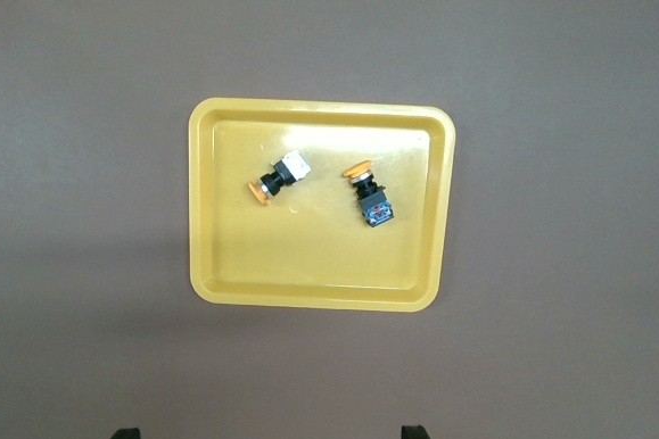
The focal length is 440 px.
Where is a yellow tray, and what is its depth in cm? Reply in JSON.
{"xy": [302, 250], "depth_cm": 60.6}
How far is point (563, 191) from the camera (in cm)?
57.7
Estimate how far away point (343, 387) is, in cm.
64.8
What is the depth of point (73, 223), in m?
0.606
